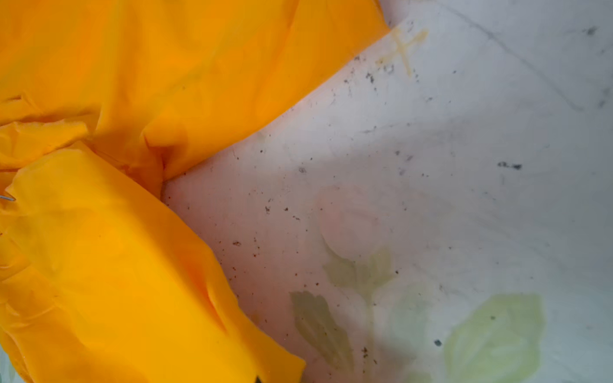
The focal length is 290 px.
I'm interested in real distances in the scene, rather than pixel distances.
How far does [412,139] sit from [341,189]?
0.144 ft

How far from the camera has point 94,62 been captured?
27.0 cm

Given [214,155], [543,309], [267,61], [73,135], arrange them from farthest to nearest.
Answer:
1. [73,135]
2. [214,155]
3. [267,61]
4. [543,309]

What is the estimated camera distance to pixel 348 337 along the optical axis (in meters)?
0.166

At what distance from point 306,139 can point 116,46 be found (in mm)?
177

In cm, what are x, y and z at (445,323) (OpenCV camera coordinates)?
(6.7, 6.1, 14.7)

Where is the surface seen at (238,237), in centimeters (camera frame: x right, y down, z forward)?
(-4.9, 3.1, 20.1)

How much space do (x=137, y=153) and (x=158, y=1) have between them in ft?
0.372

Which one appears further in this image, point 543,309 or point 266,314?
point 266,314

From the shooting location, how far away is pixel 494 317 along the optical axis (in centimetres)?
13.9

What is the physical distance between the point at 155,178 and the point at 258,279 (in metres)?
0.110

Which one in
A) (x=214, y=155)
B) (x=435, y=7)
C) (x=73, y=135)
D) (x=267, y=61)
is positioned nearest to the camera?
(x=435, y=7)

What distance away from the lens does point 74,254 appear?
0.190 m

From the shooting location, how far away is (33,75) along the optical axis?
0.284m

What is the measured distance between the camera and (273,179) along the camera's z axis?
19.1cm

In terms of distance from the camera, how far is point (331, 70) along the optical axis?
0.174 m

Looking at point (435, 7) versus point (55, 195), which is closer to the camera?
point (435, 7)

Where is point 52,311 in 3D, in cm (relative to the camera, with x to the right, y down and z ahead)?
(-22.8, 10.1, 23.2)

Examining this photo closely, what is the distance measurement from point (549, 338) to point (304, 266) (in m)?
0.115

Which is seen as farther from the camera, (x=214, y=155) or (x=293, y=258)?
(x=214, y=155)

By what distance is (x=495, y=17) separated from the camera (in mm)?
146

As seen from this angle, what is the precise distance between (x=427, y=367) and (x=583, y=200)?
0.315 feet

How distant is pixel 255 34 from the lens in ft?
0.582
